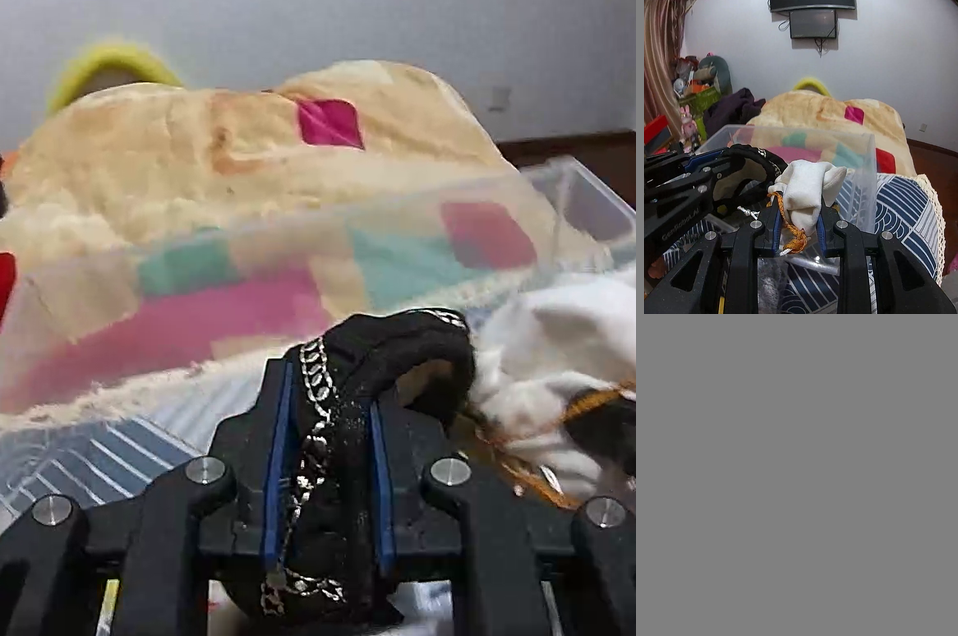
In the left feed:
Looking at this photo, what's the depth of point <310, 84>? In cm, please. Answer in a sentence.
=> Point <310, 84> has a depth from the camera of 64.9 centimetres.
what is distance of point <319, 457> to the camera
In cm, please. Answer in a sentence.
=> Along the camera's viewing axis, point <319, 457> is 10.3 centimetres out.
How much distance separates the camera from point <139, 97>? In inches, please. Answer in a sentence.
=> From where the picture was taken, point <139, 97> is about 23.9 inches away.
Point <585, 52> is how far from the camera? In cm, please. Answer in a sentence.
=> The camera sees point <585, 52> at a depth of 156.2 centimetres.
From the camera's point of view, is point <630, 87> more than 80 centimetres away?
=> Yes.
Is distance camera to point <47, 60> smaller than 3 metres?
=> Yes.
